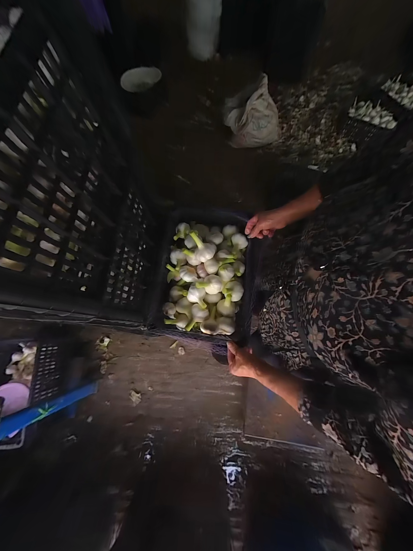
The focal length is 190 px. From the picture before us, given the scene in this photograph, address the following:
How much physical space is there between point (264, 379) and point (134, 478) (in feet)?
3.674

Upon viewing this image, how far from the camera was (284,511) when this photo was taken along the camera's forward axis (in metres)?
0.921

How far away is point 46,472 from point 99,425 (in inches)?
10.53

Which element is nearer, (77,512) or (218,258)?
(218,258)

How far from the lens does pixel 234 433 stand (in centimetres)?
102.1

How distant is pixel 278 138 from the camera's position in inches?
89.04

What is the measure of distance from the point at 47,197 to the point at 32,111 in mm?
92

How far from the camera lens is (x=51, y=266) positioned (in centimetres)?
24.8

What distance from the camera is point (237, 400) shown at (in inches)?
42.26

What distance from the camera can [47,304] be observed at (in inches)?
9.30

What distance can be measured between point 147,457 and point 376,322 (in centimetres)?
131.0

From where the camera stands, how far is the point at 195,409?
107.8cm

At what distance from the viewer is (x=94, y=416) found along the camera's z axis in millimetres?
1095

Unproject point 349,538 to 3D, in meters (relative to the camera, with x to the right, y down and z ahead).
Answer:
(0.669, 1.225, 0.877)

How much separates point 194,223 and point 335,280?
58.7 cm

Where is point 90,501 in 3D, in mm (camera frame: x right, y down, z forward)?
(-587, 1145, 954)

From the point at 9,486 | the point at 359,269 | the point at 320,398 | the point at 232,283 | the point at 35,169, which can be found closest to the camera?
the point at 359,269

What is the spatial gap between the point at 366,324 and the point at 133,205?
1.694 ft

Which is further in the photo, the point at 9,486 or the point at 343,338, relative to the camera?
the point at 9,486

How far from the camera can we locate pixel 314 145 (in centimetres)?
207.4

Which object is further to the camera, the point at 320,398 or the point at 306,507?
the point at 306,507

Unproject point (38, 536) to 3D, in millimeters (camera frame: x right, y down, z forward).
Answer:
(-750, 1164, 840)

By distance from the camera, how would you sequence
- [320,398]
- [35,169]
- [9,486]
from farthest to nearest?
[9,486]
[320,398]
[35,169]
